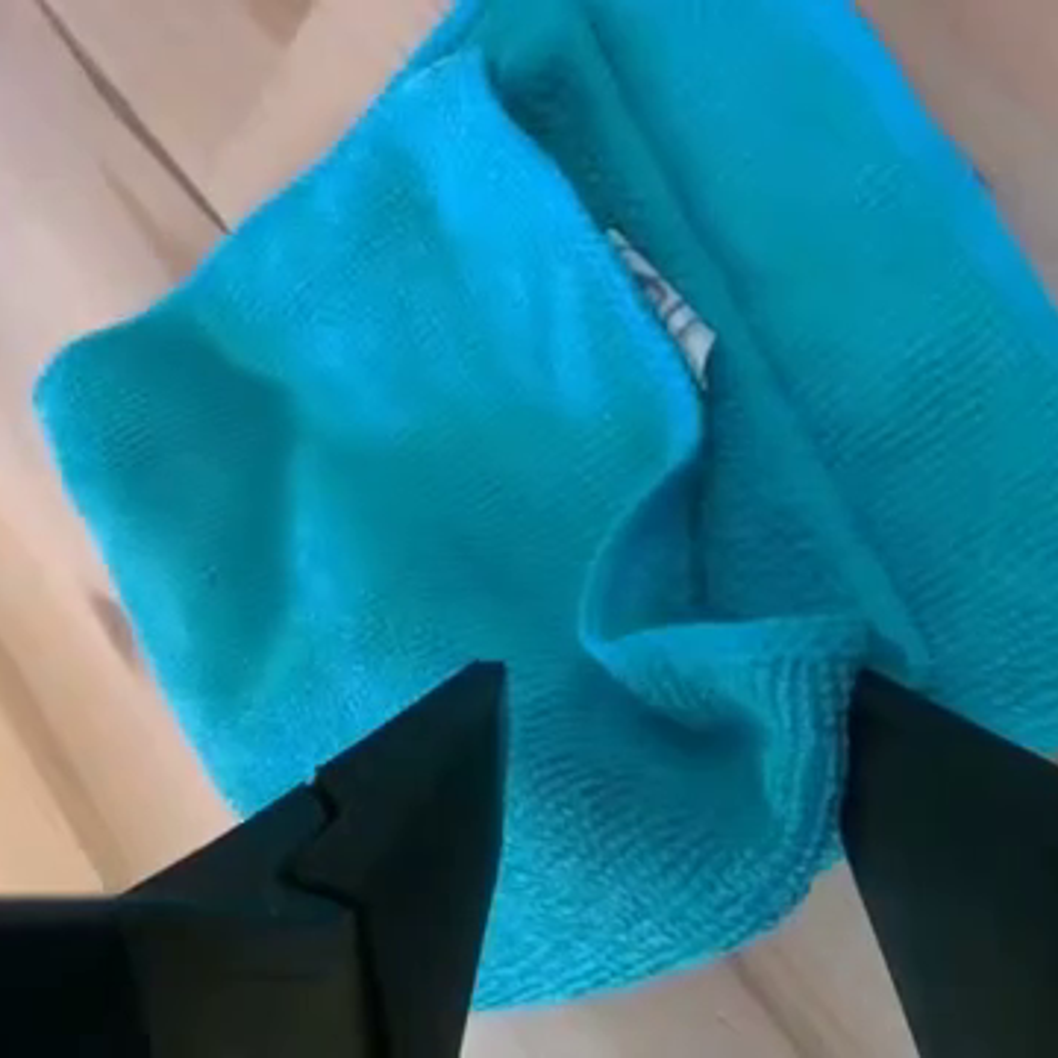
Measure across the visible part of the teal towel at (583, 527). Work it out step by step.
True size ≈ 14.0 cm
Endpoints: (226, 798), (998, 215)
Size in the image = √((998 - 226)² + (798 - 215)²) = 967 px
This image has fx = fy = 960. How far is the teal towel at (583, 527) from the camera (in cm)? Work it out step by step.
Distance from the camera = focal length · true size / size in the image = 960 · 14.0 / 967 = 13.9 cm
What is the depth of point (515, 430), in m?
0.15
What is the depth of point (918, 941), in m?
0.08
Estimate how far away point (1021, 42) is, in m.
0.12
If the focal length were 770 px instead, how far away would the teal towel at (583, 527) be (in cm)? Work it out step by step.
Distance from the camera = focal length · true size / size in the image = 770 · 14.0 / 967 = 11.1 cm
